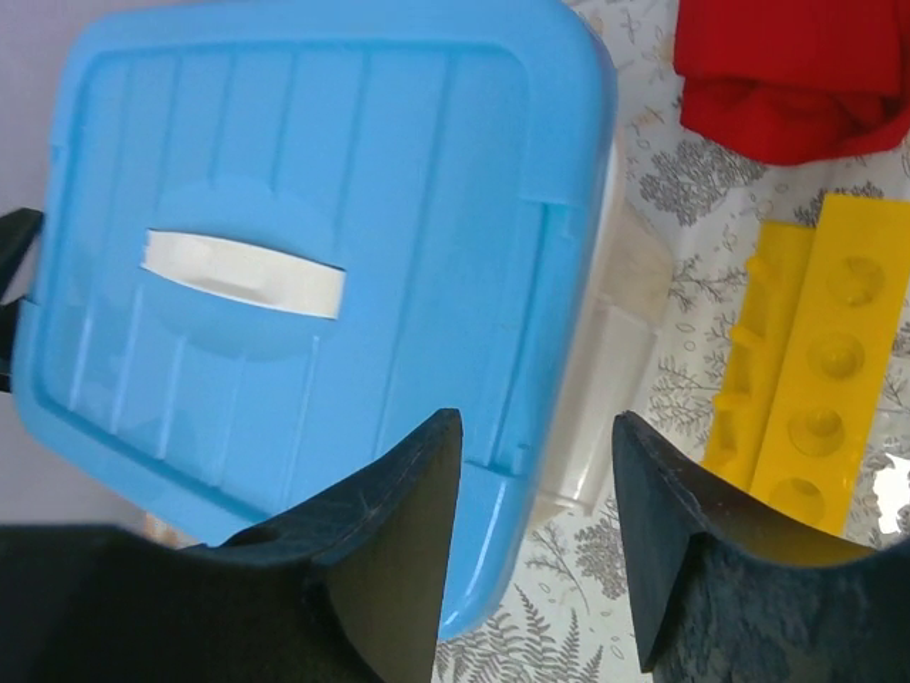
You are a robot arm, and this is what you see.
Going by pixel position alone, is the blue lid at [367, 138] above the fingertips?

Yes.

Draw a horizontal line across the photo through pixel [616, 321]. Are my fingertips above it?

No.

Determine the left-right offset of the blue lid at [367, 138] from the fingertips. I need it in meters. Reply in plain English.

The left-right offset of the blue lid at [367, 138] with respect to the end effector is 0.066m left.

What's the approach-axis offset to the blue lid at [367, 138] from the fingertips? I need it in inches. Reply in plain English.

To be level with the blue lid at [367, 138], the gripper must still advance 5.3in.

